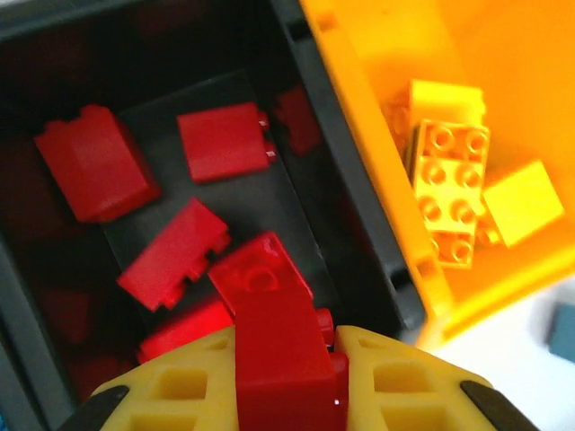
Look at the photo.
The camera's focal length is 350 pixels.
Please compute the straight-line distance between point x=134, y=228 and point x=39, y=172. I need it in centimetres.
5.1 cm
Need depth of point x=432, y=150 from the camera. I need it in centimetres.
15.8 cm
Find the distance between point x=39, y=172 and the camera. I need it in centimetres.
13.5 cm
Camera-to-point x=134, y=228 range? I need it in centimetres.
17.7 cm
